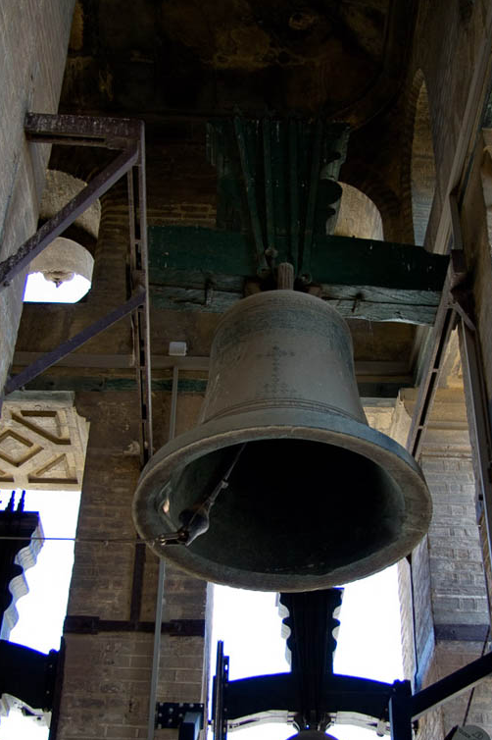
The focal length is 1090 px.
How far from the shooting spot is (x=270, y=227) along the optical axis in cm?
660

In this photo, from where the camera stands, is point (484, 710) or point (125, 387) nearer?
point (484, 710)

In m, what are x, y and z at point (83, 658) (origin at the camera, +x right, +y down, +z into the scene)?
(-1.17, 2.07, 7.82)

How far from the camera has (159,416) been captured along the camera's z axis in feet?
31.0

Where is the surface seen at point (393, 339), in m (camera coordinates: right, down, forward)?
(1.36, -0.28, 10.03)

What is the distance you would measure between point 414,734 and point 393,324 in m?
3.65

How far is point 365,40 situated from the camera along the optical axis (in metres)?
11.3

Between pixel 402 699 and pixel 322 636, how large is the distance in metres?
1.14

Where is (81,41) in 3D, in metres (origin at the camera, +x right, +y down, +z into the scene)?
(-1.69, -3.37, 11.39)

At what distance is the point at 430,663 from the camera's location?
8.21m

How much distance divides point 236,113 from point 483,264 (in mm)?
1984

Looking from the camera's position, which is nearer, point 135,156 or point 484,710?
point 135,156

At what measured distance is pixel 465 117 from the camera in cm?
761

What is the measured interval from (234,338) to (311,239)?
1596mm

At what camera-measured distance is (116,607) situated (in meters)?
8.15

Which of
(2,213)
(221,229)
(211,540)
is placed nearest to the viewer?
(211,540)

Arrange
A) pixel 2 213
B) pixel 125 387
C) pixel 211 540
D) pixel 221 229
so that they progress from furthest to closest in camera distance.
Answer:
pixel 125 387, pixel 221 229, pixel 2 213, pixel 211 540

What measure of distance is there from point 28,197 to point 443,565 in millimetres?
4454

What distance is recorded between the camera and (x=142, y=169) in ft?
21.3

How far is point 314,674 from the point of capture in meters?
6.87

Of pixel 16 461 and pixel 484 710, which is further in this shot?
pixel 16 461

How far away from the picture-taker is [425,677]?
8.36 meters

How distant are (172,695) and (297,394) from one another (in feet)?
12.9
